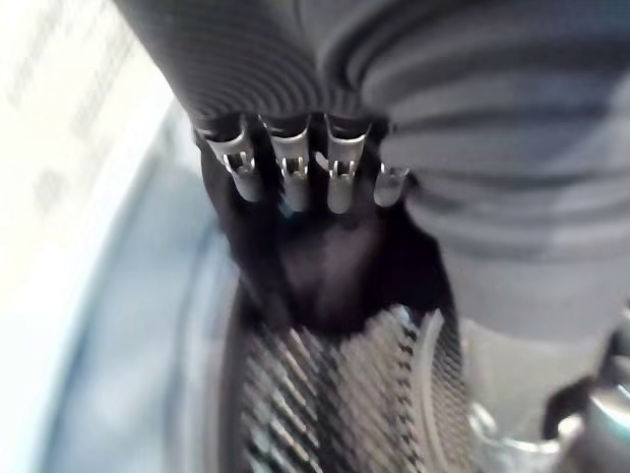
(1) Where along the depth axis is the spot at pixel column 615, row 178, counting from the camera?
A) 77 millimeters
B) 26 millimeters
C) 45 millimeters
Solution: C) 45 millimeters
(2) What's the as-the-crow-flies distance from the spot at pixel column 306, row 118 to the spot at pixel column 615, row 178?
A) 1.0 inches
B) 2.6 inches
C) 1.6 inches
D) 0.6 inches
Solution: B) 2.6 inches
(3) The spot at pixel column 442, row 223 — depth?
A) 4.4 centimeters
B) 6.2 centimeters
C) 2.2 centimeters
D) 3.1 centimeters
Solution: B) 6.2 centimeters
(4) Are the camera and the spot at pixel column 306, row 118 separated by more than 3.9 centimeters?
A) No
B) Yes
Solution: B) Yes
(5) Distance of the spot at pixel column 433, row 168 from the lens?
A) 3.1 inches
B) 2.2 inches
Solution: B) 2.2 inches
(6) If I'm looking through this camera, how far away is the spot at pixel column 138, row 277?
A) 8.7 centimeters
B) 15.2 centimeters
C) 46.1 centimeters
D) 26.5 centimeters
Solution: B) 15.2 centimeters
